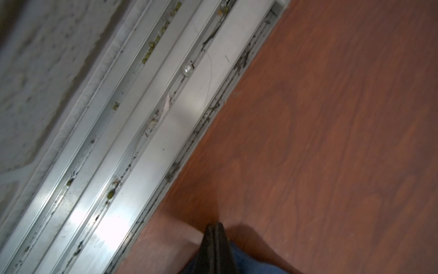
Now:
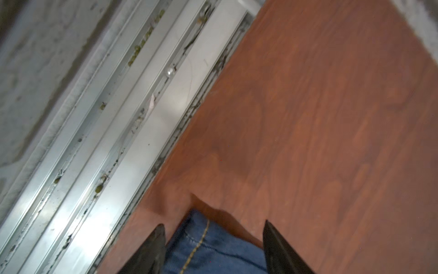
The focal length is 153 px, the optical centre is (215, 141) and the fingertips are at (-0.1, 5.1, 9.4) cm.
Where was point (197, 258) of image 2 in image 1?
out of view
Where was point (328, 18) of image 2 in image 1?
[377, 3]
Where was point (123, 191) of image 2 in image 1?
[137, 198]
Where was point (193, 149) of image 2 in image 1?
[213, 156]
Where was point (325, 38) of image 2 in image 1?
[370, 29]
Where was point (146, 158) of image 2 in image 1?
[161, 164]
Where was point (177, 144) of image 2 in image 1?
[196, 151]
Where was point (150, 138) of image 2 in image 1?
[165, 143]
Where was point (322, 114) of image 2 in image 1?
[362, 119]
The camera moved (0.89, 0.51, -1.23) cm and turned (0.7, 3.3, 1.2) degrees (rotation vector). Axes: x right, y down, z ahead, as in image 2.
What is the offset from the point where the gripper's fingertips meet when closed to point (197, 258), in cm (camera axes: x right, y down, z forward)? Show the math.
Same point in image 1: out of view, so can't triangulate
Depth ≈ 11.3 cm
Right of the camera ≈ -1.3 cm
Down from the camera ≈ 8.1 cm
From the fingertips = (right, down, depth) − fingertips = (-1.3, 8.1, 11.3) − (-0.1, 5.1, 9.4) = (-1.2, 3.0, 1.9) cm
Between the fingers? no
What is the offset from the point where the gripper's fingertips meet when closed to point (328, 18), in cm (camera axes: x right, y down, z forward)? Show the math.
Same point in image 1: (377, 3)
Lens distortion: small
With the camera's turn undone = (377, 3) rotated by (-0.7, -3.3, -1.2) degrees = (355, 11)
Parallax in x = 355 − 328 = 27 px
Pixels from centre = 355 − 215 = 140 px
Depth = (focal length × move right − pixels from centre × move ahead) / parallax = (153 × 0.89 − 140 × (-1.23)) / 27 = (136.17 − (-172.2)) / 27 = 308.37 / 27 = 11.4 cm
Right of the camera ≈ 8.5 cm
Down from the camera ≈ -8.6 cm
From the fingertips = (right, down, depth) − fingertips = (8.5, -8.6, 11.4) − (-0.1, 5.1, 9.4) = (8.6, -13.7, 2.0) cm
Between the fingers? no
